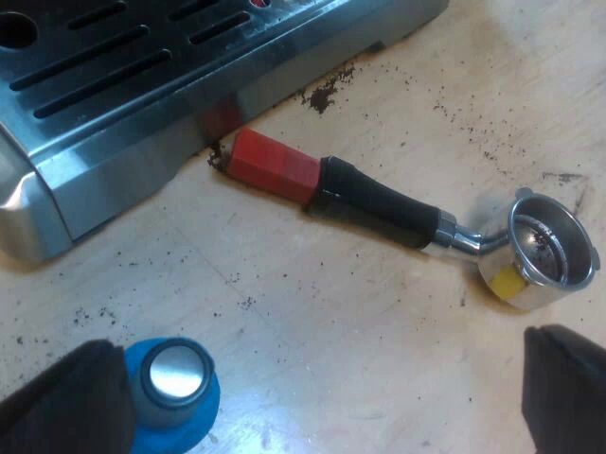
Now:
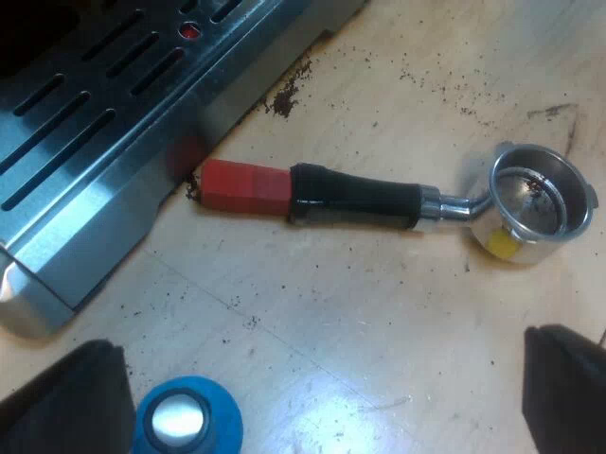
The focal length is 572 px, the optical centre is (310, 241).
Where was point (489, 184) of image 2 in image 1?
[507, 222]
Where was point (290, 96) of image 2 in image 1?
[328, 95]
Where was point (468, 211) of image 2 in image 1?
[478, 246]
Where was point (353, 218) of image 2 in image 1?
[369, 225]
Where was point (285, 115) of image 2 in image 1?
[320, 112]
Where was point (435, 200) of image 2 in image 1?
[450, 226]
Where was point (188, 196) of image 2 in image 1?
[210, 162]
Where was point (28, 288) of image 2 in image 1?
[39, 204]
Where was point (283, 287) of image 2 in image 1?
[285, 275]
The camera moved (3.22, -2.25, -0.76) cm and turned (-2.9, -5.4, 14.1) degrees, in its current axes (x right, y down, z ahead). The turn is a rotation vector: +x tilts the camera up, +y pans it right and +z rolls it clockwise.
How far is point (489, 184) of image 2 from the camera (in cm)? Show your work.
Same point in image 1: (507, 222)
Lens distortion: small
With the camera's turn undone = (507, 222) rotated by (2.9, 5.4, -14.1) degrees = (555, 136)
Parallax in x = 555 - 489 = 66 px
Pixels from centre = 555 - 310 = 245 px
Depth = (focal length * move right - pixels from centre * move ahead) / parallax = (572 * 3.22 - 245 * (-0.76)) / 66 = (1841.84 - (-186.2)) / 66 = 2028.04 / 66 = 30.7 cm
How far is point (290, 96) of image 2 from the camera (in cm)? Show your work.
Same point in image 1: (328, 95)
Lens distortion: small
With the camera's turn undone = (328, 95) rotated by (2.9, 5.4, -14.1) degrees = (342, 57)
Parallax in x = 342 - 290 = 52 px
Pixels from centre = 342 - 310 = 32 px
Depth = (focal length * move right - pixels from centre * move ahead) / parallax = (572 * 3.22 - 32 * (-0.76)) / 52 = (1841.84 - (-24.32)) / 52 = 1866.16 / 52 = 35.9 cm
